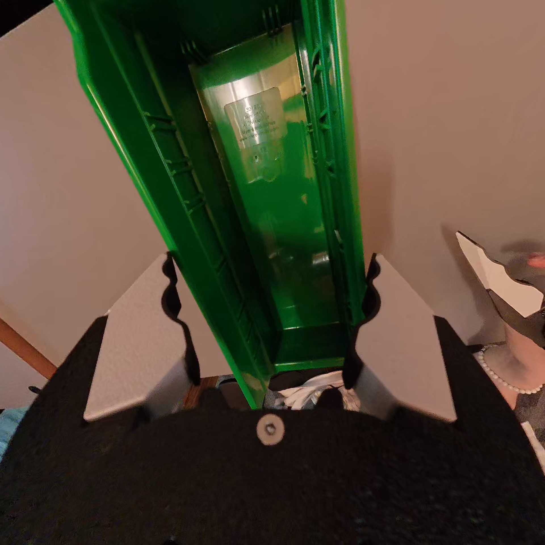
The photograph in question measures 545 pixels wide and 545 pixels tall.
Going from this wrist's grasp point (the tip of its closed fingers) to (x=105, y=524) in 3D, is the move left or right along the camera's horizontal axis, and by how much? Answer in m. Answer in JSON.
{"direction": "left", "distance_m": 0.028}

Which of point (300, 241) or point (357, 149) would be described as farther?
point (357, 149)

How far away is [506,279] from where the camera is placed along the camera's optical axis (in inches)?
8.77

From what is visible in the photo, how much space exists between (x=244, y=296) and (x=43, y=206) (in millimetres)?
370

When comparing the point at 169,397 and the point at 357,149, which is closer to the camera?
the point at 169,397

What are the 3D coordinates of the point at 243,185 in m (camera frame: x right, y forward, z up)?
(-0.025, 0.194, 0.074)

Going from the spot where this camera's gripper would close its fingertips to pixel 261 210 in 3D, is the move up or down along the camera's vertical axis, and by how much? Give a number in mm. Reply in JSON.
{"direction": "up", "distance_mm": 41}

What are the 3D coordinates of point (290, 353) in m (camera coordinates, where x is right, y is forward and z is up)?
(0.019, 0.247, -0.088)

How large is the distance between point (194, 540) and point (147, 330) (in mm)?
56

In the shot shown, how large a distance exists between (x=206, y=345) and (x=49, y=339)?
1.181 feet

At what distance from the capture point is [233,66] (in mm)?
159

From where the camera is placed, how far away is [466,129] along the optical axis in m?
0.248

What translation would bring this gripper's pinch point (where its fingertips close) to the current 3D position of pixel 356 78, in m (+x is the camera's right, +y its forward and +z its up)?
(0.086, 0.083, 0.186)

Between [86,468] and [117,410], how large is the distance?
0.012 meters

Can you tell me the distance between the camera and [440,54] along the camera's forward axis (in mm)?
221

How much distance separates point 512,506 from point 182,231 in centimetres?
15.3

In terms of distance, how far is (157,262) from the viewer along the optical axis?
4.47 inches

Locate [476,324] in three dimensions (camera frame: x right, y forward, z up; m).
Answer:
(0.334, 0.375, -0.084)

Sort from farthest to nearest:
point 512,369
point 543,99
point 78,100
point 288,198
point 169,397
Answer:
point 512,369, point 78,100, point 543,99, point 288,198, point 169,397

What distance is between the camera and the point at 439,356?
71 mm

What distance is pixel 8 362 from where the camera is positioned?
526 mm

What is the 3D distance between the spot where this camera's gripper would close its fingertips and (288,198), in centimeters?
6.6

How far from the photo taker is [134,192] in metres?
0.319

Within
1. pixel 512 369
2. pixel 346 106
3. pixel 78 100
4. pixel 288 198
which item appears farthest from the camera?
pixel 512 369

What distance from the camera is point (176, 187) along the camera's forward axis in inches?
5.37

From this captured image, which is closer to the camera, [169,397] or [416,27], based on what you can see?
[169,397]

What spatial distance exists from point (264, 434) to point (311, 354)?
0.657 ft
